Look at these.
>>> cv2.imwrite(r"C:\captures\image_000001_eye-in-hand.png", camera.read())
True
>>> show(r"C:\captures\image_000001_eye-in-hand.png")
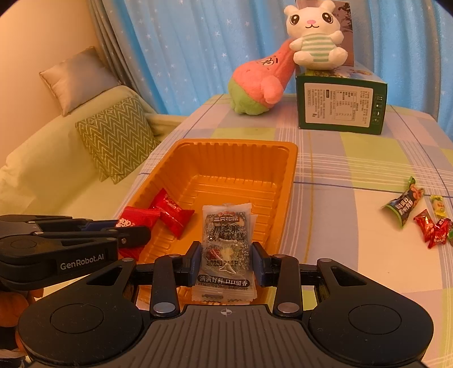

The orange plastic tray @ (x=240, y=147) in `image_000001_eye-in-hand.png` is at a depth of 33.3 cm.
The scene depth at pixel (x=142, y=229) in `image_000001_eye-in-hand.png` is 18.3 cm.
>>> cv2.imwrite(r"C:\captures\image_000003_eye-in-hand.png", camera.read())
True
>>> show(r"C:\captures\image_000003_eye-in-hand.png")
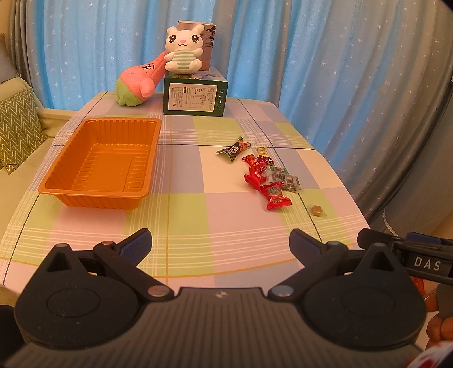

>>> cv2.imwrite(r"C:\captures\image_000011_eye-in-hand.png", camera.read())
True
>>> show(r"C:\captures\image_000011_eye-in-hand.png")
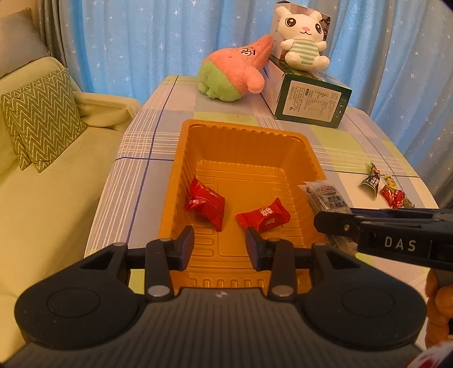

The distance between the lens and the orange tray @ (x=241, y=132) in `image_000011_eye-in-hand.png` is 34.2 cm.
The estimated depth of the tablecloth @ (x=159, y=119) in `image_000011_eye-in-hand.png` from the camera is 44.2 cm.
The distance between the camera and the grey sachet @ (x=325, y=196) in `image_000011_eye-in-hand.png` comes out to 18.5 cm.
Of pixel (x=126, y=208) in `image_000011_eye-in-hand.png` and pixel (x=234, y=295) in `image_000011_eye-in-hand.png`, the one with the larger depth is pixel (x=126, y=208) in `image_000011_eye-in-hand.png`.
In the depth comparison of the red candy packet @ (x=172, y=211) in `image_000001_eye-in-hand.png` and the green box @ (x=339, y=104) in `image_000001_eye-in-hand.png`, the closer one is the red candy packet.
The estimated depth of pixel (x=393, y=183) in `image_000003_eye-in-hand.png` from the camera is 105.1 cm.
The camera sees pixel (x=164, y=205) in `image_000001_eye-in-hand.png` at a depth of 29.7 cm.
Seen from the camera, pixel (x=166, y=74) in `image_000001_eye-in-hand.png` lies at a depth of 107.0 cm.
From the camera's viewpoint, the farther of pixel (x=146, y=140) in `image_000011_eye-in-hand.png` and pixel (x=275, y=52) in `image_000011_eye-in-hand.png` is pixel (x=275, y=52) in `image_000011_eye-in-hand.png`.
